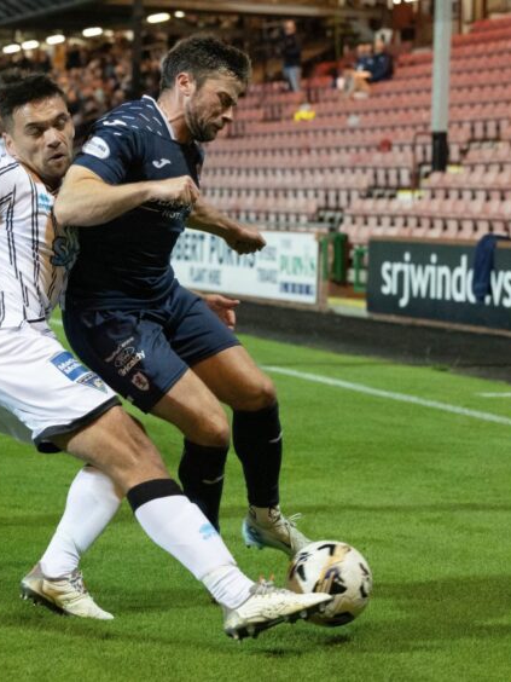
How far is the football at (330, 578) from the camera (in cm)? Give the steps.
Endpoints: (330, 539), (330, 627)
True size ~ 29.1 cm
Size in the image = 627 - 539 = 88 px
Focal length ~ 1470 px
Depth = focal length * true size / size in the image = 1470 * 29.1 / 88 = 486.1 cm
